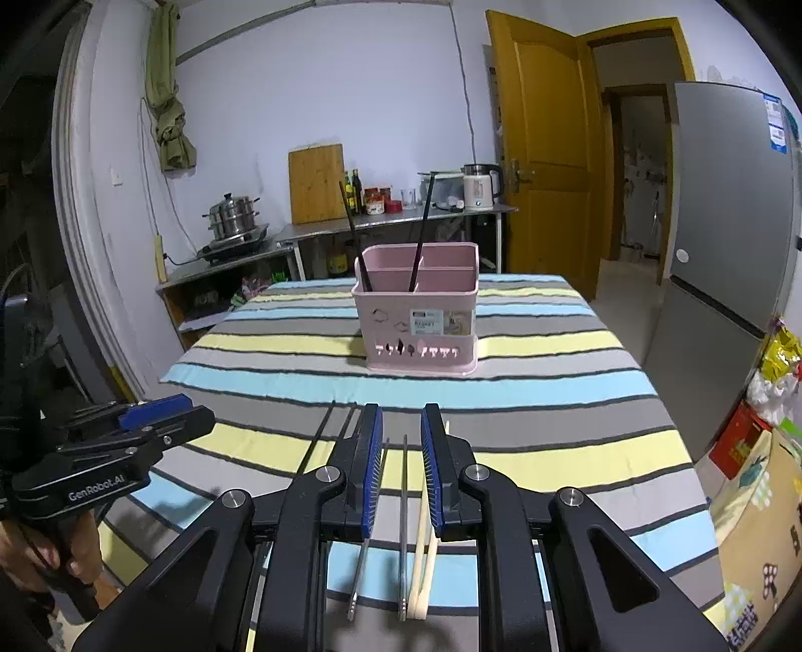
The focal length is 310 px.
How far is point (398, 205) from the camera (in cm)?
158.8
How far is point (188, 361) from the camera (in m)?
0.454
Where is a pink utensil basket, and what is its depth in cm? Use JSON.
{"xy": [424, 329], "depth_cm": 35.8}
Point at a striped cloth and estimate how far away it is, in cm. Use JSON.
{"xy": [555, 408], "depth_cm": 29.5}
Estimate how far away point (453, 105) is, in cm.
146.3
